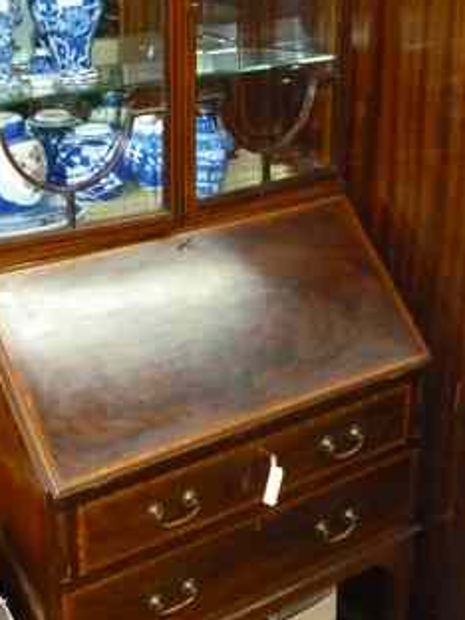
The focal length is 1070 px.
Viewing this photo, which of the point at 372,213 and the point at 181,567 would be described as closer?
the point at 181,567

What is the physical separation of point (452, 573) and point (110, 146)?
107 centimetres

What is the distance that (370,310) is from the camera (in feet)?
6.52

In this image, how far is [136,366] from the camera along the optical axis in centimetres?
171

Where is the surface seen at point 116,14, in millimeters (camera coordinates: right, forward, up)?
(-199, 1805, 507)

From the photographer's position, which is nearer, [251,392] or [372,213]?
[251,392]

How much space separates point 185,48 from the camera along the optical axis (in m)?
1.75

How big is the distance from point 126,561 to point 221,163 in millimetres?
743

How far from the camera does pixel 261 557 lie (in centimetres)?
187

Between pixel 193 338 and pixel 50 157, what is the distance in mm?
392

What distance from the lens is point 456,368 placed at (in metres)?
2.00

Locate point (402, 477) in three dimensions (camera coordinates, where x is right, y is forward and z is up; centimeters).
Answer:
(32, 205, -31)

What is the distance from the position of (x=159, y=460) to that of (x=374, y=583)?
0.93 metres

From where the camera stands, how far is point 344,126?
209 cm

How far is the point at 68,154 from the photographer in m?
1.80

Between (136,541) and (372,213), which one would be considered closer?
(136,541)

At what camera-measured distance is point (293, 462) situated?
1.84 metres

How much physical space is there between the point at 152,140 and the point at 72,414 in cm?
51

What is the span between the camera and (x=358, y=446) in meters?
1.94

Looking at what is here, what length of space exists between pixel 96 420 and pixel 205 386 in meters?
0.21

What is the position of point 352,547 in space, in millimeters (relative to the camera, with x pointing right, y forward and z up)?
(221, 2020, -440)
